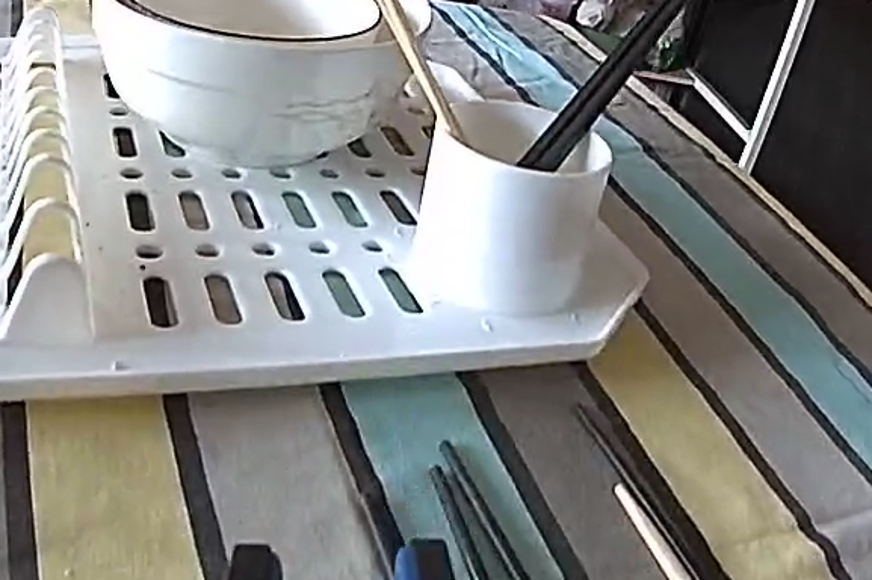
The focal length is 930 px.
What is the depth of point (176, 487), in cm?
26.6
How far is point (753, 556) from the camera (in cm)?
28.0
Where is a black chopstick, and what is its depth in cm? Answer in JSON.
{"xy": [552, 147], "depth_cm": 35.2}
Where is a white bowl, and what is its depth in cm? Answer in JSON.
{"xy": [250, 52], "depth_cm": 34.5}
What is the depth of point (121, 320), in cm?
31.1
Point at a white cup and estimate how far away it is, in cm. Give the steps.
Position in the image: (500, 236)
Opposite edges: (423, 191), (595, 230)
Size in pixels = √((595 - 423)² + (230 - 191)²) = 176 px
Real size ≈ 6.5 cm
Distance = focal length · real size / size in pixels = 930 · 6.5 / 176 = 34.3 cm
